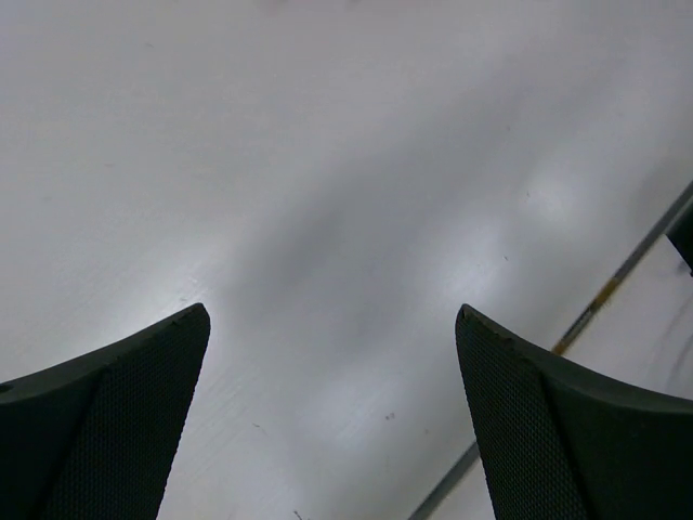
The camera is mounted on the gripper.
Determine the distance from the surface at (406, 393) to the surface at (0, 145). A rough figure will do. Use a full sentence.
The distance separating the surface at (406, 393) and the surface at (0, 145) is roughly 40 cm.
Depth of the surface at (406, 393) from the viewer? A rough figure will do. Use a full sentence.
Relative to the camera, the surface at (406, 393) sits at a depth of 40 cm.
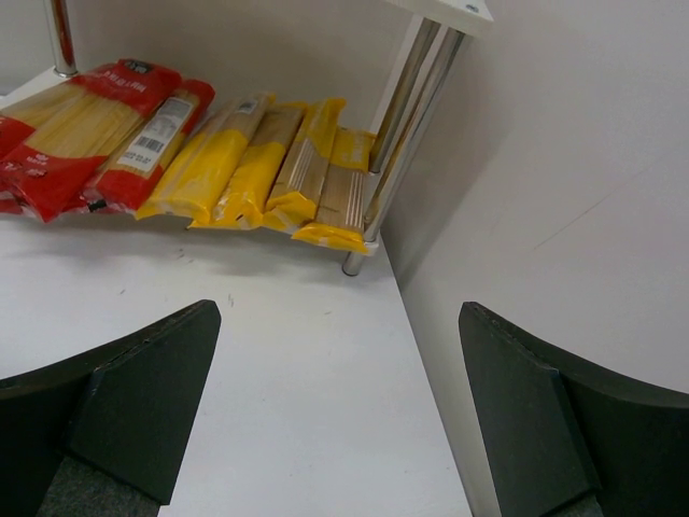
Determine the distance from the surface at (130, 35) to the surface at (537, 67). A rough figure will do. Use a full sentence.
The distance separating the surface at (130, 35) and the surface at (537, 67) is roughly 58 cm.
Depth of the surface at (56, 312) from the viewer? A rough figure will do. Use a full sentence.
Relative to the camera, the surface at (56, 312) sits at a depth of 43 cm.
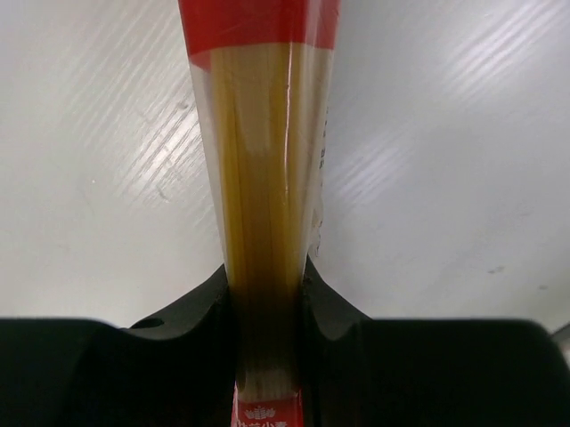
Determine the distance from the surface at (363, 288) to the surface at (435, 165). A rough figure will do. Use a full sentence.
The distance separating the surface at (363, 288) and the surface at (435, 165) is roughly 9 cm.
Depth of the surface at (197, 283) from the viewer? A rough figure will do. Use a full sentence.
Relative to the camera, the surface at (197, 283) sits at a depth of 22 cm.
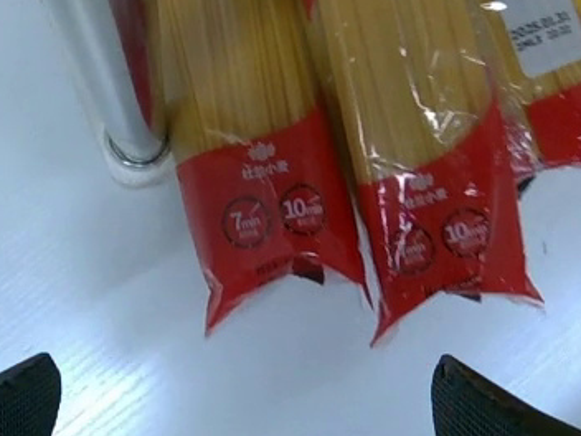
Determine the distance from the surface at (165, 375) to the surface at (43, 220). A rough figure will do. Use a full sentence.
The distance separating the surface at (165, 375) and the surface at (43, 220) is roughly 11 cm.
Depth of the surface at (297, 80) from the viewer? A rough figure will do. Use a full sentence.
Relative to the camera, the surface at (297, 80) sits at a depth of 28 cm.
